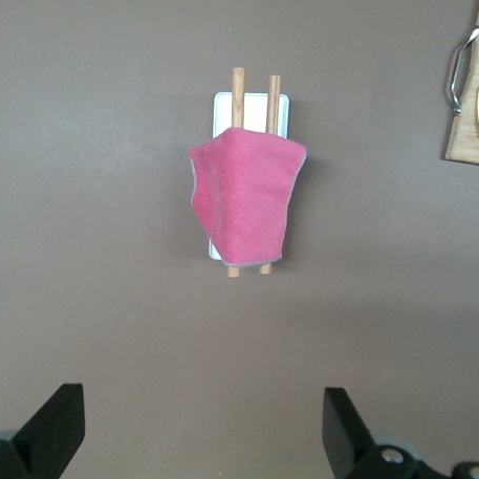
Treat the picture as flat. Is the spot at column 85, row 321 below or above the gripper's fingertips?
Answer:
Above.
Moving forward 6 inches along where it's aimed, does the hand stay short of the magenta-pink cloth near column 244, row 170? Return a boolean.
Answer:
True
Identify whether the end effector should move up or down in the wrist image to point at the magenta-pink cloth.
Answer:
Up.
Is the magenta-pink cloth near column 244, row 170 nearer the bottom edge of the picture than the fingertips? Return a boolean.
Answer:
False.
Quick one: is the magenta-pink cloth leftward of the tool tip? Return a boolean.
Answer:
False
